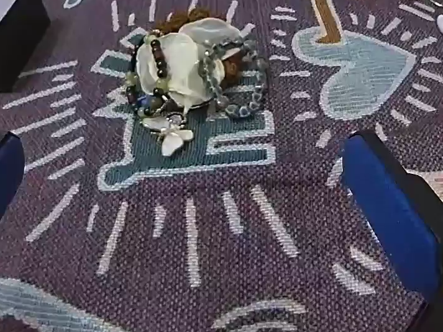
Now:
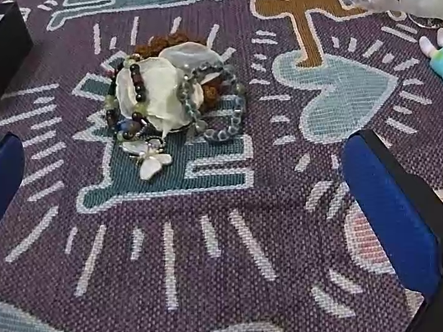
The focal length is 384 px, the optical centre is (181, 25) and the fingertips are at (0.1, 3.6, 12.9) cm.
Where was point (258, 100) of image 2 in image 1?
[279, 76]
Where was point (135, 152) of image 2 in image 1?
[157, 129]
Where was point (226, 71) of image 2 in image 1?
[246, 47]
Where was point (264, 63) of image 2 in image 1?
[284, 39]
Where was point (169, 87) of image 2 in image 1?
[190, 62]
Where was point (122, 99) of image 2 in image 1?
[143, 75]
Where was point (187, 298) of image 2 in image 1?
[210, 275]
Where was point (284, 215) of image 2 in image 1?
[305, 191]
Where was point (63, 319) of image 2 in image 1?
[85, 299]
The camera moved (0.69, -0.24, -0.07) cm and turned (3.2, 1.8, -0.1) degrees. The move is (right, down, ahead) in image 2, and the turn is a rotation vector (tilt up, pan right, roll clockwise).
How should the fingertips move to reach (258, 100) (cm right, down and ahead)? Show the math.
In image 1: (279, 76)
Lens distortion: small
Without the rotation = (279, 76) rotated by (-3.2, -1.8, 0.1) degrees = (267, 98)
Disparity in x = 267 - 258 = 9 px, too small to triangulate
Estimated depth ~ 31.0 cm
Right of the camera ~ 6.4 cm
Down from the camera ~ 6.2 cm
Offset = (right, down, depth) - fingertips = (6.4, 6.2, 31.0) - (0.1, 3.6, 12.9) = (6.3, 2.6, 18.1) cm
Between the fingers? no
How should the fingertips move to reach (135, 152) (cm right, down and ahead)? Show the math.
In image 1: (157, 129)
Lens distortion: small
Without the rotation = (157, 129) rotated by (-3.2, -1.8, 0.1) degrees = (144, 153)
Disparity in x = 144 - 135 = 9 px, too small to triangulate
Estimated depth ~ 27.3 cm
Right of the camera ~ -3.4 cm
Down from the camera ~ 9.5 cm
Offset = (right, down, depth) - fingertips = (-3.4, 9.5, 27.3) - (0.1, 3.6, 12.9) = (-3.5, 5.9, 14.4) cm
Between the fingers? no
